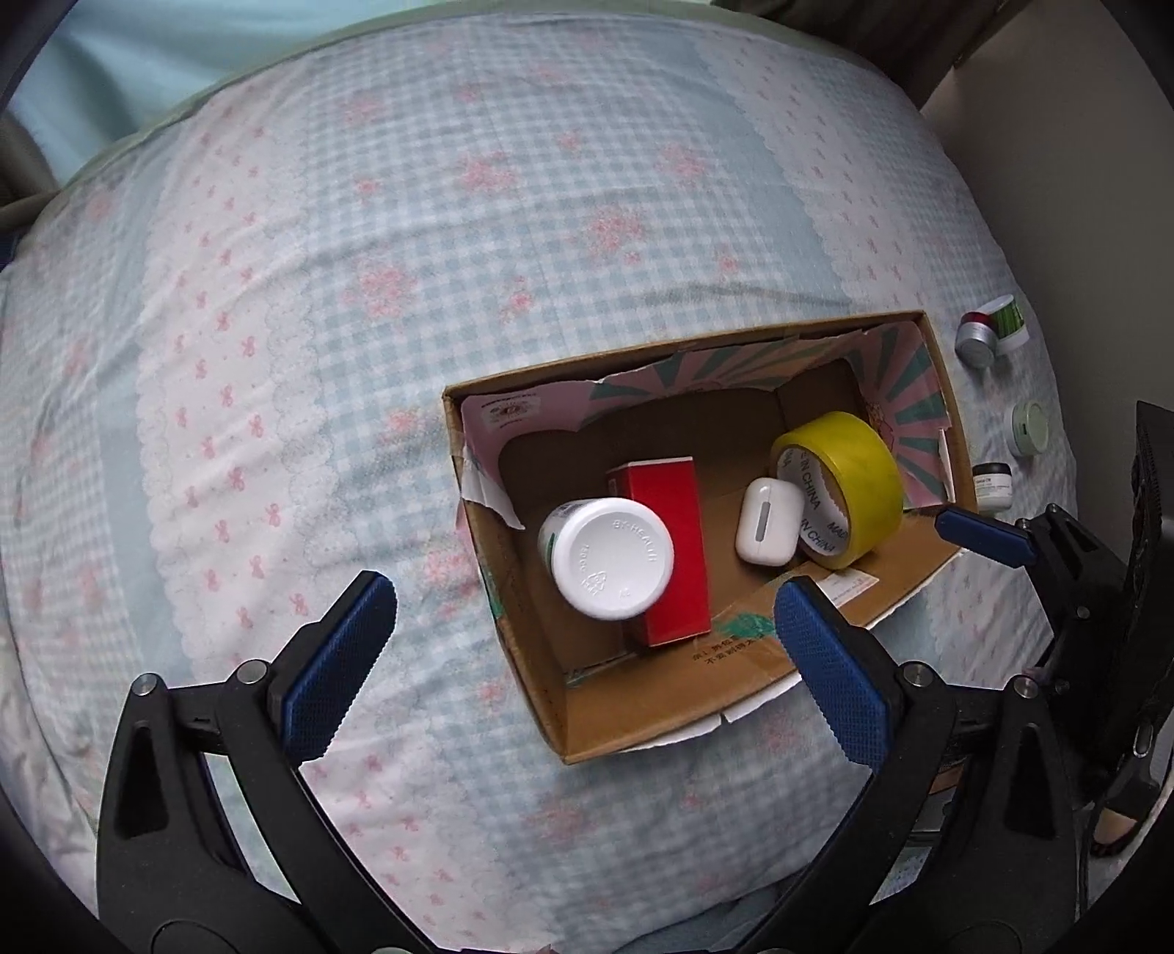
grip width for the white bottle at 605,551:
5.0 centimeters
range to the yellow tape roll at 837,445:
23.1 centimeters
